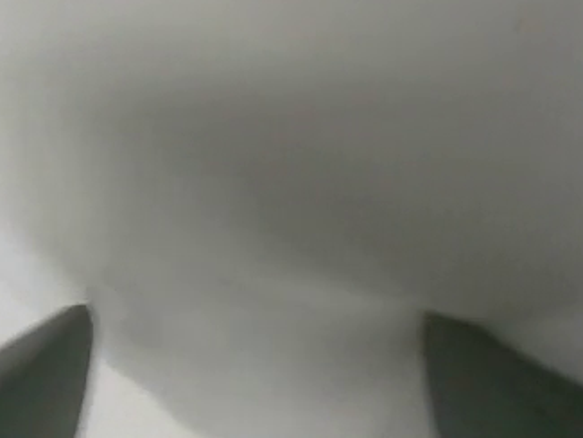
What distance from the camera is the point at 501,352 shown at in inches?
4.46

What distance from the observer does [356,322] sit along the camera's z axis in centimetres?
14.2

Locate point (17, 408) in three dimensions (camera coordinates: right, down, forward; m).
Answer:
(-0.041, 0.029, 0.102)

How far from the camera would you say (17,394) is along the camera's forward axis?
0.336 ft

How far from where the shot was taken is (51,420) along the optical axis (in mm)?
119

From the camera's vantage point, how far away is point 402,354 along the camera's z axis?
0.14m

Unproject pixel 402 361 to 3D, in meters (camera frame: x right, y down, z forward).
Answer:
(0.023, 0.029, 0.143)

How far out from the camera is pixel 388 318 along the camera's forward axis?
0.458ft

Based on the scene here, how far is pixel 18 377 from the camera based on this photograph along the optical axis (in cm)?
10.3

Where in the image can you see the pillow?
(313, 72)

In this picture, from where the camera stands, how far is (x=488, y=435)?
0.355 feet
